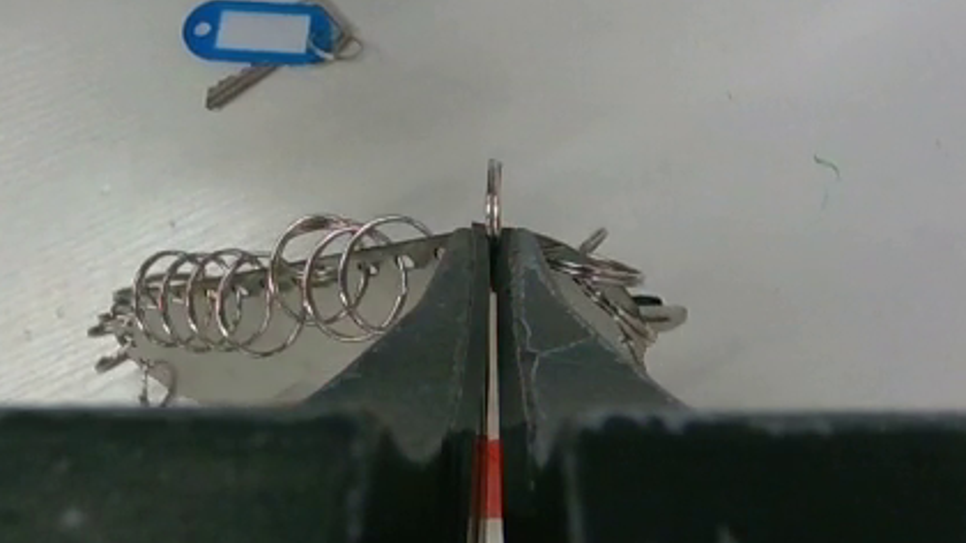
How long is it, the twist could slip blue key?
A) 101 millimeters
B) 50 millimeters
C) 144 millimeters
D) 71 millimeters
B) 50 millimeters
